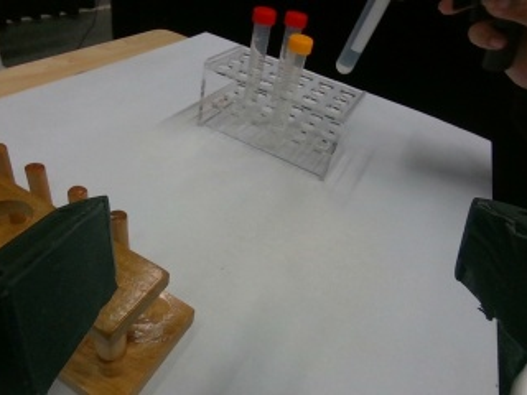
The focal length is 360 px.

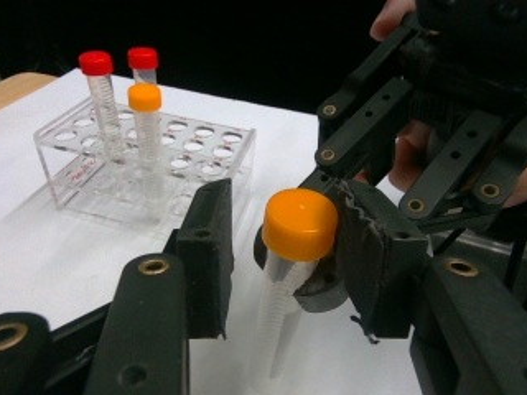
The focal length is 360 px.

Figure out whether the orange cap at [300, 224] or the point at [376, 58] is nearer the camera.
The orange cap at [300, 224], it seems.
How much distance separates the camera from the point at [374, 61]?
About 0.156 metres.
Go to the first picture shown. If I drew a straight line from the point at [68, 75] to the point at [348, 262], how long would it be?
Roughly 0.435 metres.
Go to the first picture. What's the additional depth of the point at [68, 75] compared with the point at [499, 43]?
I'd say 0.154 metres.
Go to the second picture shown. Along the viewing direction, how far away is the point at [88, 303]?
The depth is 0.240 metres.
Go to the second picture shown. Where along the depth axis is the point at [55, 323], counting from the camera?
Depth: 0.227 metres.
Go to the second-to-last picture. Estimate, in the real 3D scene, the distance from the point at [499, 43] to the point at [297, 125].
I get 0.188 metres.
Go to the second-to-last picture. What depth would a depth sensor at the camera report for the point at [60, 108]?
It's about 0.373 metres away.
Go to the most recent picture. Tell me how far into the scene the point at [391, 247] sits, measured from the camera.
Somewhere near 0.069 metres.
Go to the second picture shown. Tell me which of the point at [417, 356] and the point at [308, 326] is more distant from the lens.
The point at [308, 326] is deeper.
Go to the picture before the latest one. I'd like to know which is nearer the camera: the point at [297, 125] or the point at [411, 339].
I'd say the point at [411, 339].
